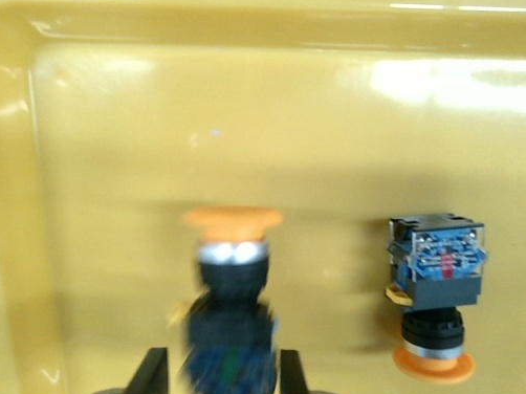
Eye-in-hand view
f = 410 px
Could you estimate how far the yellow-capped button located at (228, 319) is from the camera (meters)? ~0.164 metres.
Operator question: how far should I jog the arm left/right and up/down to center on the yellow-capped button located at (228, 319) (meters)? Right by 0.002 metres / up by 0.022 metres.
